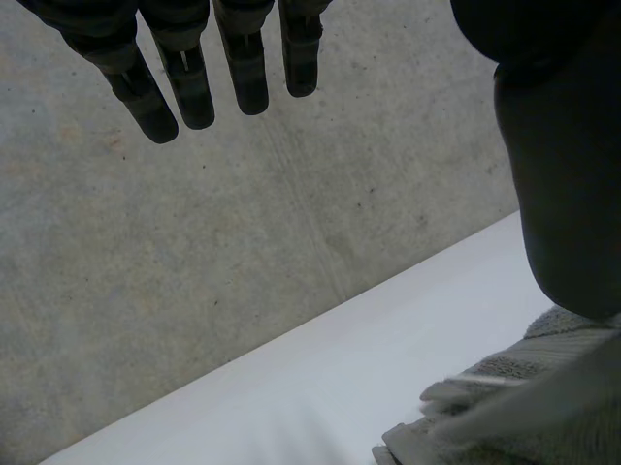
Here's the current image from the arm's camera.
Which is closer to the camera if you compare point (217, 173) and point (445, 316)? Point (445, 316)
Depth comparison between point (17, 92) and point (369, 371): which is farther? Point (17, 92)
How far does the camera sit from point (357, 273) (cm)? 71.0 centimeters
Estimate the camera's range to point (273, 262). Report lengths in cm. 66.4 centimeters
